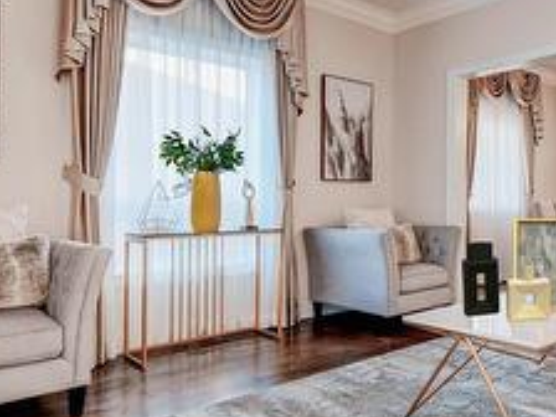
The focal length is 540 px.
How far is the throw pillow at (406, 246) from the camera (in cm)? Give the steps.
Edges: (402, 223), (410, 264)
Actual size: about 34.1 cm
Size in pixels = sqrt((410 - 402)^2 + (264 - 223)^2) = 42 px
Distance = focal length * actual size / size in pixels = 540 * 34.1 / 42 = 438.4 cm
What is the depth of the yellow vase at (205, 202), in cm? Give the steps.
Edges: (205, 170), (205, 234)
Actual size: about 40.6 cm
Size in pixels = 234 - 170 = 64 px
Distance = focal length * actual size / size in pixels = 540 * 40.6 / 64 = 342.6 cm
